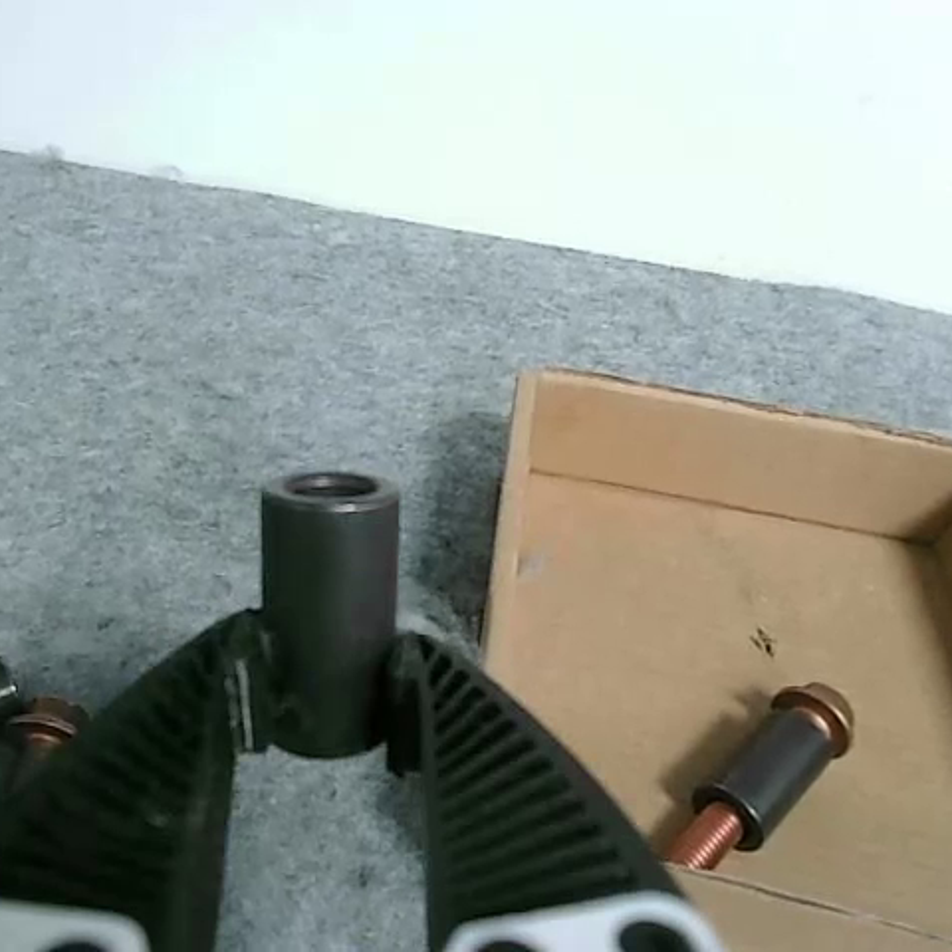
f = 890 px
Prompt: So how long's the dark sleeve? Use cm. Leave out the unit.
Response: 4.0

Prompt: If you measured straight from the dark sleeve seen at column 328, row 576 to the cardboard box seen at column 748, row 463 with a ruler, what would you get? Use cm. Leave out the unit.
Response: 21.7

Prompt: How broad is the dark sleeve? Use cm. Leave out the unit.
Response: 1.9

